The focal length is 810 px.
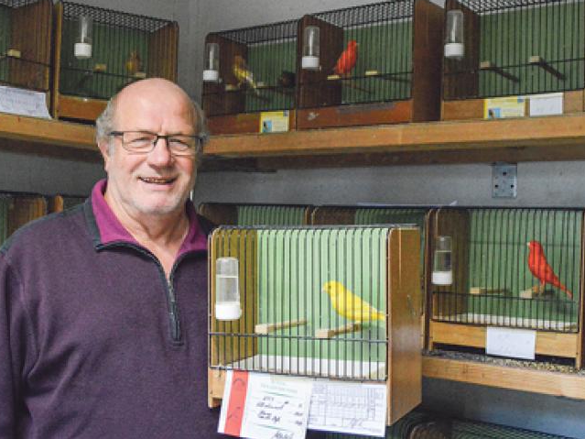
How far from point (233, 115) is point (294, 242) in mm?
889

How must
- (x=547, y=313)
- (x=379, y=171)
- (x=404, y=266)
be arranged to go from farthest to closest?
(x=379, y=171)
(x=547, y=313)
(x=404, y=266)

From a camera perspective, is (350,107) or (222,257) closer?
(222,257)

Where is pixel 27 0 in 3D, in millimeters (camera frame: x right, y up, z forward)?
(-735, 606, 2212)

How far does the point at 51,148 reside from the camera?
2421 mm

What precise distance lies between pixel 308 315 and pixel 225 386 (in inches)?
8.9

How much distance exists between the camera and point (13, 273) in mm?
1313

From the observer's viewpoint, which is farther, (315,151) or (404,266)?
(315,151)

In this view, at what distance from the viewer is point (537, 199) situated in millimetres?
2123

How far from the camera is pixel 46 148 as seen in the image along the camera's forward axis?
2.42 metres

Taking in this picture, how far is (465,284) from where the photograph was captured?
1.93m

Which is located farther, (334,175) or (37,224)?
(334,175)

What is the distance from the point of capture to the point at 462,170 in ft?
7.37

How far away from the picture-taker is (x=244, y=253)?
4.78 ft

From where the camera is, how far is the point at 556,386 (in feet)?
5.38

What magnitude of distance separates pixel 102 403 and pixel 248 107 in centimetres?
121

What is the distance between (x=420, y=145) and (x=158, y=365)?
2.85ft

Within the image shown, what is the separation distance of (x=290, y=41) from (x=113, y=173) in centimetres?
102

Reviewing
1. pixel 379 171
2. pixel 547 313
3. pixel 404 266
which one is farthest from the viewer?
pixel 379 171

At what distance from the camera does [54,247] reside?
136 cm

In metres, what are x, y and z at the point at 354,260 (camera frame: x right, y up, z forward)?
(0.11, -0.07, 1.41)

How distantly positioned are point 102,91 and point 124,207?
903 mm

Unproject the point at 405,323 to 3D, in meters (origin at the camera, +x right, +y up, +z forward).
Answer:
(0.19, -0.18, 1.36)
